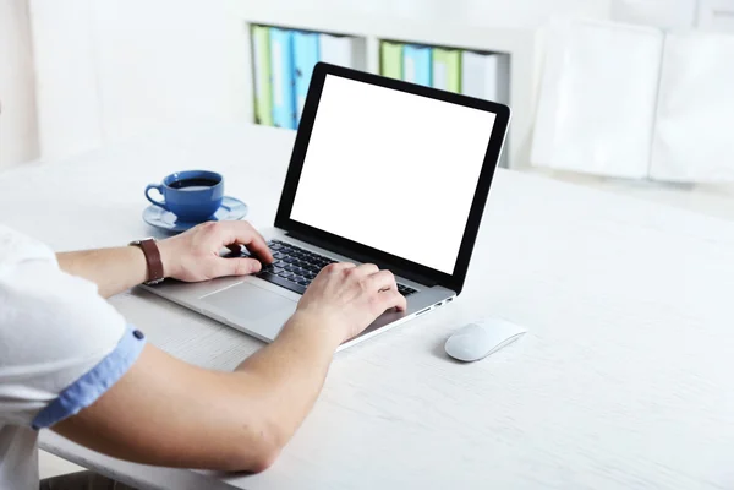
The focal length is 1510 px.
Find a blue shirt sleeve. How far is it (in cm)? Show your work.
Position in the image: (94, 381)
Edge pixels: (36, 429), (144, 336)
Span in pixels = √((144 − 36)² + (429 − 336)²) = 143 px
Real span ≈ 13.8 cm
Distance from the camera = focal length × real span / span in pixels = 1510 × 13.8 / 143 = 145.7 cm
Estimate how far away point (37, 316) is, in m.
1.440
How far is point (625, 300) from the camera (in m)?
1.908
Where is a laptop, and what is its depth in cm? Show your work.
Position in the image: (370, 200)
Edge pixels: (223, 322), (492, 102)
Span in pixels = √((492 − 223)² + (322 − 102)²) = 348 px
Real span ≈ 45.1 cm
Distance from the camera = focal length × real span / span in pixels = 1510 × 45.1 / 348 = 195.7 cm
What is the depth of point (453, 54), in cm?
351.8
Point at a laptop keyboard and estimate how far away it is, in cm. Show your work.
Position in the image: (300, 267)
Edge pixels: (263, 266), (416, 290)
Span in pixels = √((416 − 263)² + (290 − 266)²) = 155 px
Real span ≈ 20.2 cm
Distance from the camera = focal length × real span / span in pixels = 1510 × 20.2 / 155 = 196.8 cm
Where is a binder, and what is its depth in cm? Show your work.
Position in the image: (283, 77)
Edge pixels: (280, 28), (285, 128)
Span in pixels = √((285 − 280)² + (128 − 28)²) = 100 px
Real span ≈ 25.0 cm
Distance from the camera = focal length × real span / span in pixels = 1510 × 25.0 / 100 = 377.5 cm
